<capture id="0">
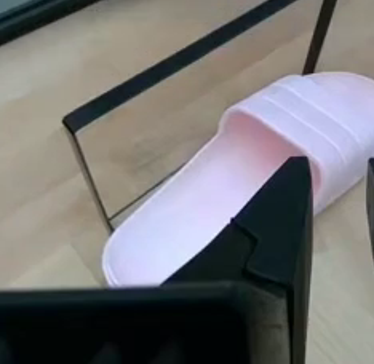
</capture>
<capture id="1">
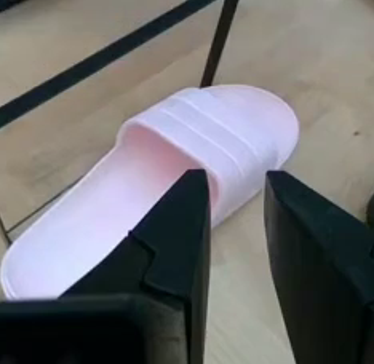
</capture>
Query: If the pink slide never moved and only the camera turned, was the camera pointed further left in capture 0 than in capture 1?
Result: Yes
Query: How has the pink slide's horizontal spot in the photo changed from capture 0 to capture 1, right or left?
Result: Left
